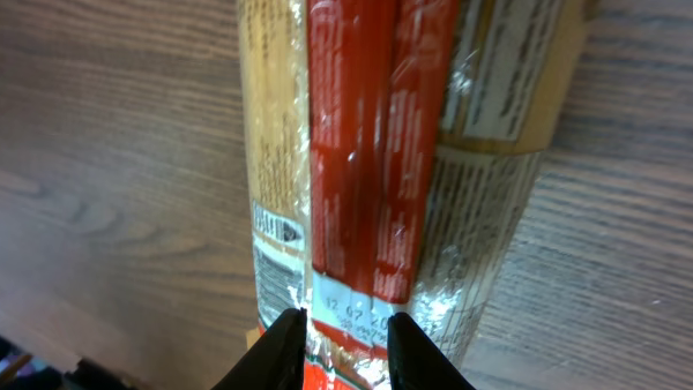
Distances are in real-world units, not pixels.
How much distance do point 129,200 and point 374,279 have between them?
0.156 meters

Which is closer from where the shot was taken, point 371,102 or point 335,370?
point 371,102

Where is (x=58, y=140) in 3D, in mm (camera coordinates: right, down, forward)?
(-155, -30, 199)

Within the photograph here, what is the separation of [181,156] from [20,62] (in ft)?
0.337

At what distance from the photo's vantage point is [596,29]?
87 millimetres

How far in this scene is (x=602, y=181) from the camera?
10.0cm

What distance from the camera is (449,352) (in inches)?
4.47

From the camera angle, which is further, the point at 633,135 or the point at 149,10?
the point at 149,10

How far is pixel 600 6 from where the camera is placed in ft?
0.277

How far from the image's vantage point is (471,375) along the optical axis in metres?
0.152

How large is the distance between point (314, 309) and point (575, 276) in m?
0.082

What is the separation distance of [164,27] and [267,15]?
0.074 m

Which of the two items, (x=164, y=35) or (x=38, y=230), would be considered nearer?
(x=164, y=35)

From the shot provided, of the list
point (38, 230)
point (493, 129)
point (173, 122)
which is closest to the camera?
point (493, 129)

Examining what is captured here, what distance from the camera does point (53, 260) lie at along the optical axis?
27.0 centimetres

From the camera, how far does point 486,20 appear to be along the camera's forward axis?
65 millimetres

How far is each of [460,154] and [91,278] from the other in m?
0.276

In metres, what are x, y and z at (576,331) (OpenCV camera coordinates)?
(0.077, 0.046, 0.124)

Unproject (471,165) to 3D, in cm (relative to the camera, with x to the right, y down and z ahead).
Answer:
(2.7, -0.6, 8.0)

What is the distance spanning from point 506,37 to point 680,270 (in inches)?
3.46

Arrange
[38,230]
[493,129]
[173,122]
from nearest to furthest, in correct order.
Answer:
1. [493,129]
2. [173,122]
3. [38,230]

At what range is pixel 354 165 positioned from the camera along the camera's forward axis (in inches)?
3.40

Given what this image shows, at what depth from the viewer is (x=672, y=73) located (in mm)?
85
